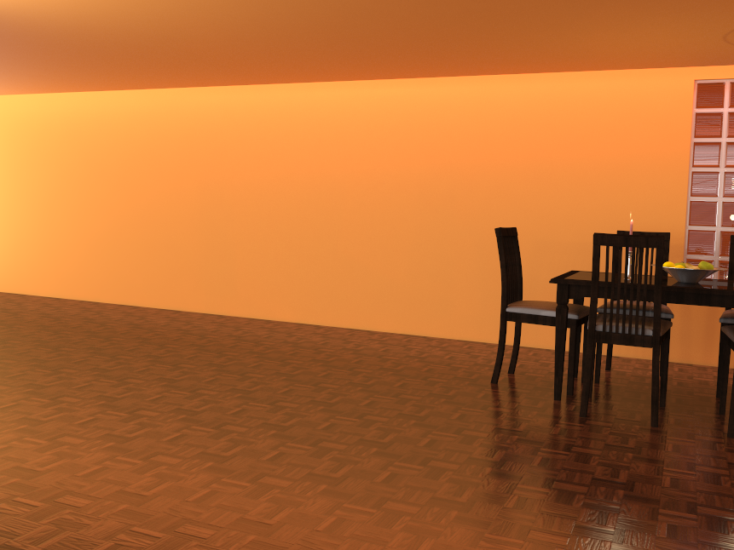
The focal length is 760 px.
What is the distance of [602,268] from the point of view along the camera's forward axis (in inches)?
190

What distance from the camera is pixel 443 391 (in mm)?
3689

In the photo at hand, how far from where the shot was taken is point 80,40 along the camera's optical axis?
3.97 metres

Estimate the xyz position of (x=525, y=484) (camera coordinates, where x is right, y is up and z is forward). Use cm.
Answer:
(51, -67, 246)

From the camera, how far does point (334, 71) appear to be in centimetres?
465

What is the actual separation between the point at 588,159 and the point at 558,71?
2.16 feet

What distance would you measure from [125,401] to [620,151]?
10.8ft

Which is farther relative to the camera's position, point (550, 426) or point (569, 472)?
point (550, 426)

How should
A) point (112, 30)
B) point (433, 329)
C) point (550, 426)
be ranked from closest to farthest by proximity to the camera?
1. point (550, 426)
2. point (112, 30)
3. point (433, 329)

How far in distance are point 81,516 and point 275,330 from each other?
10.7 ft

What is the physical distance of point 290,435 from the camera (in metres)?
2.87

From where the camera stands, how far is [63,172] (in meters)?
6.50

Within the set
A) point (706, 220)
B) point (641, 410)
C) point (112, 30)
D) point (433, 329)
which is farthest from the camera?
point (433, 329)

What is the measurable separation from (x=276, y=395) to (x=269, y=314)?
92.5 inches

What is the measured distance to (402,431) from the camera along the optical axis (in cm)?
299

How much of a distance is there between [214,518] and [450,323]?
131 inches

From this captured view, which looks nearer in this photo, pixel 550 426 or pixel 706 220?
pixel 550 426

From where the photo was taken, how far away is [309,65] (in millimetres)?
4484

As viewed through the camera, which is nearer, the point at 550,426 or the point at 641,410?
the point at 550,426

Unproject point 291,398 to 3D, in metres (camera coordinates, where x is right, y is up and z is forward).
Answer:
(-0.34, -0.56, 3.44)

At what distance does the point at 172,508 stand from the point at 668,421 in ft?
7.14

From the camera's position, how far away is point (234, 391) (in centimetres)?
352

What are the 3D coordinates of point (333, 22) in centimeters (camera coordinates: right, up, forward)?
(-15, 116, 342)
